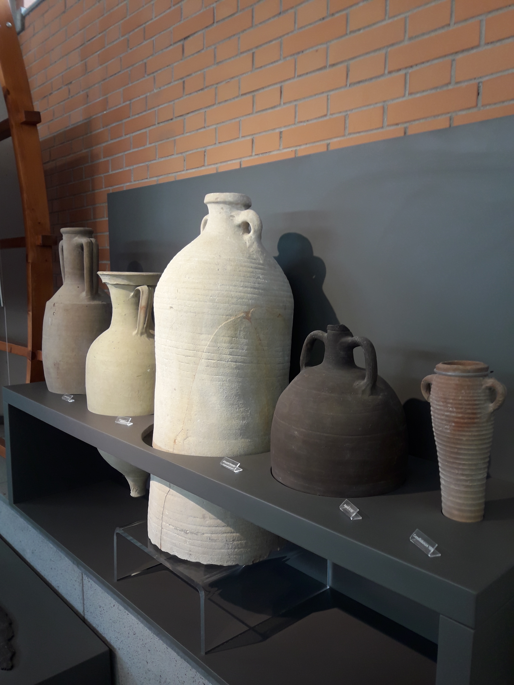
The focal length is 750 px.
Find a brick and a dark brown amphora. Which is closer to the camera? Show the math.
Brick: at (434, 46), depth ≈ 164.8 cm
Dark brown amphora: at (338, 424), depth ≈ 142.7 cm
Depths: 142.7 < 164.8
Closer to the camera: dark brown amphora
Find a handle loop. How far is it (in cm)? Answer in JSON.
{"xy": [368, 364], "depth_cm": 146.3}
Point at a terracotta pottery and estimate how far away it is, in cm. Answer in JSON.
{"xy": [216, 374], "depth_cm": 166.6}
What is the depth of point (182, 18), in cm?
233.4
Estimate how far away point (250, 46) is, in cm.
208.7
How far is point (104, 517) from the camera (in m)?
2.447
